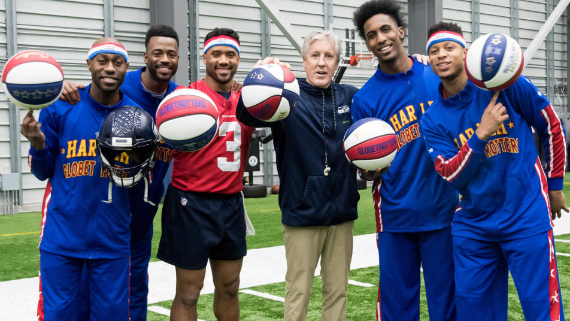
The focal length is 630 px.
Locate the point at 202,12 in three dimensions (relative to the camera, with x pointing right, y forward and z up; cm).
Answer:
(-200, 1502, 356)

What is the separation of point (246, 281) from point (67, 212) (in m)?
3.16

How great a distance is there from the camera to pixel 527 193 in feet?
10.2

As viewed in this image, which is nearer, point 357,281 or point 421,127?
point 421,127

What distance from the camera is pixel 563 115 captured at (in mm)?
22644

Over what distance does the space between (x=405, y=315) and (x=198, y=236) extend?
1.31m

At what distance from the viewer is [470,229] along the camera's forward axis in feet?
10.5

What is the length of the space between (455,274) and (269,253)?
4.62 metres

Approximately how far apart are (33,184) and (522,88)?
11893 mm

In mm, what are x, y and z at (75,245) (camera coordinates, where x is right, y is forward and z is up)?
(-1136, 3425, -458)

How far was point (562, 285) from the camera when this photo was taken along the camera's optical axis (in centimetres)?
605

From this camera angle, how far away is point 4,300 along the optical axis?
5.73 m

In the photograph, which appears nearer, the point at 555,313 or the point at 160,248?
the point at 555,313

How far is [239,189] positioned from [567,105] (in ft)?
73.7

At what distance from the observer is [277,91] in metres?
3.52

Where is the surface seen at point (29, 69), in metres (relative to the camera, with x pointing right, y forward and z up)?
(-1.32, 3.24, 0.47)

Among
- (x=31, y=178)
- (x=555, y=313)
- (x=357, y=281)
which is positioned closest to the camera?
(x=555, y=313)

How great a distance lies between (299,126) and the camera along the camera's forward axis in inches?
150

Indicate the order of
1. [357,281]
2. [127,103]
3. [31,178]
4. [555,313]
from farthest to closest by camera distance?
[31,178] > [357,281] > [127,103] > [555,313]

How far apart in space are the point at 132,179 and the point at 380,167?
139 cm

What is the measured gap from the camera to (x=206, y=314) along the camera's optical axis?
5336 mm

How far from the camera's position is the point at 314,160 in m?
3.79

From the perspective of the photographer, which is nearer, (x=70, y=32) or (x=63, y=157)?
(x=63, y=157)
